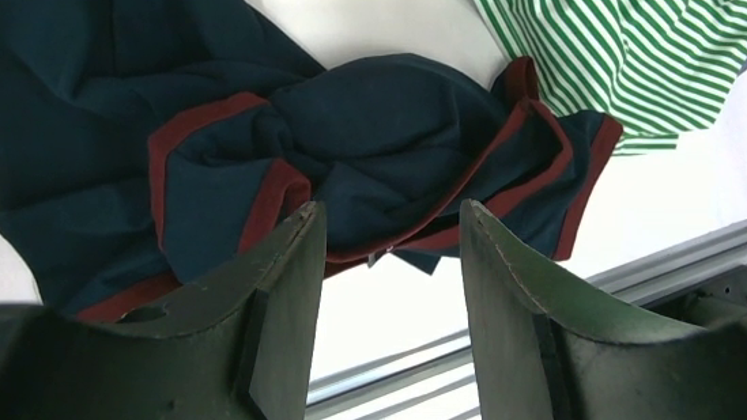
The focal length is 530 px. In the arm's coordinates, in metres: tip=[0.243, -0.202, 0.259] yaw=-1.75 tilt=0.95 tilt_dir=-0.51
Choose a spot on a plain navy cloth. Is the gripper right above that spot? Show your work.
Plain navy cloth: at (97, 48)
Going straight down, the gripper lands at: (285, 183)
Gap right in the image: about -0.094 m
Gap up in the image: about 0.078 m
Image right, in the arm's axes = (cos(yaw), sin(yaw)) = (cos(-1.75), sin(-1.75)) = (-0.178, -0.984)
Image up, in the arm's axes = (-sin(yaw), cos(yaw)) = (0.984, -0.178)
Move = gap right * image right + gap up * image up = -0.094 * (-0.178, -0.984) + 0.078 * (0.984, -0.178) = (0.093, 0.079) m
Goal = tip + move = (0.243, -0.202) + (0.093, 0.079) = (0.336, -0.123) m
Distance to move = sqrt(0.093^2 + 0.079^2) = 0.122 m
Lined up (within 0.02 m)? 0.122 >= 0.02, so no
